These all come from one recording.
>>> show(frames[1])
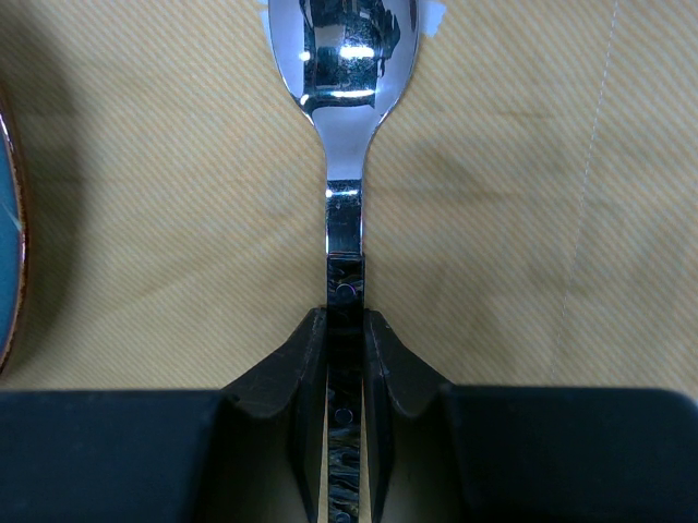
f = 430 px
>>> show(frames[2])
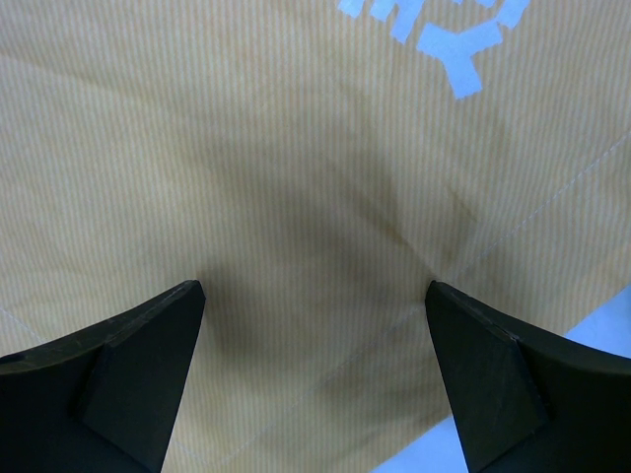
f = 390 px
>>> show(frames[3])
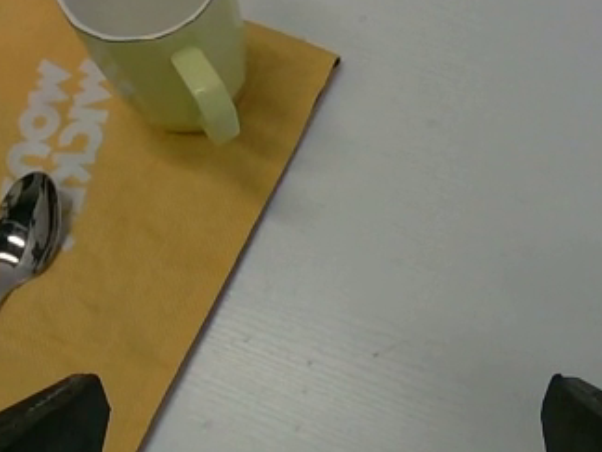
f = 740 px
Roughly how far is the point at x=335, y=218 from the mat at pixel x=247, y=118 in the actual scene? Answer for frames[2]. About 4.6 centimeters
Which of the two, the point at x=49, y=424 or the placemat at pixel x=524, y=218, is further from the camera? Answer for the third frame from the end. The placemat at pixel x=524, y=218
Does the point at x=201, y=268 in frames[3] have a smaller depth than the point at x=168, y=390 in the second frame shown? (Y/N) N
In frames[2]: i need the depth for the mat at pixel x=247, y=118 About 13.1 centimeters
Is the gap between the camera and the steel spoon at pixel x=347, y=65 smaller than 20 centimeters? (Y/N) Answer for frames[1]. Y
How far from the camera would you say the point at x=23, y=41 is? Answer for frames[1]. About 13.5 centimeters
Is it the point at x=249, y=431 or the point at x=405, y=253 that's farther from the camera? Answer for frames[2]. The point at x=249, y=431
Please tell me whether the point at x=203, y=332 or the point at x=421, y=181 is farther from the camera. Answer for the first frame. The point at x=203, y=332
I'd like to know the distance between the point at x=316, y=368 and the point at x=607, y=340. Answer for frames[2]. About 11.6 centimeters
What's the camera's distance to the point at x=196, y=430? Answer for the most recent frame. About 37.9 centimeters
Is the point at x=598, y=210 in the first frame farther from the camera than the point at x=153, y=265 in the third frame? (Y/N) N
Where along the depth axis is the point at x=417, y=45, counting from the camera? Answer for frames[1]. About 11.8 centimeters
